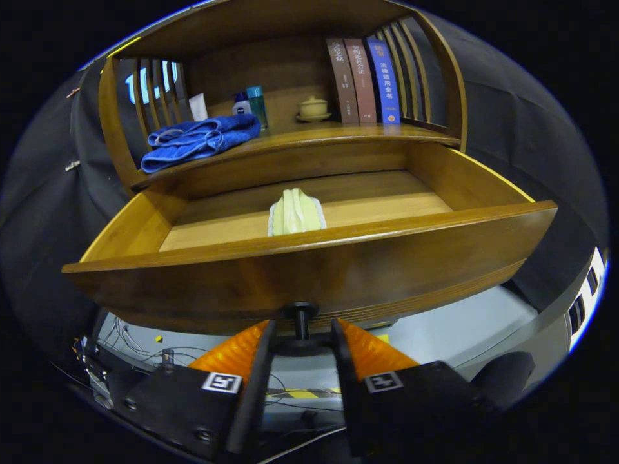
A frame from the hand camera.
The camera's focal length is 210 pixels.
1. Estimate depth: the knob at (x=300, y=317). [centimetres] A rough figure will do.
13 centimetres
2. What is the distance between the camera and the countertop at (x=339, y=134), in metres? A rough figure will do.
0.26 metres
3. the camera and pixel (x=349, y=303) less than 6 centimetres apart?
no
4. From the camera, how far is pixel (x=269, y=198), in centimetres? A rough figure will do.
37 centimetres
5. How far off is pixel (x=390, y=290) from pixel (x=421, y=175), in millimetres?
321 millimetres
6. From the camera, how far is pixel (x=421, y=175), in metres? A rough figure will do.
0.35 metres
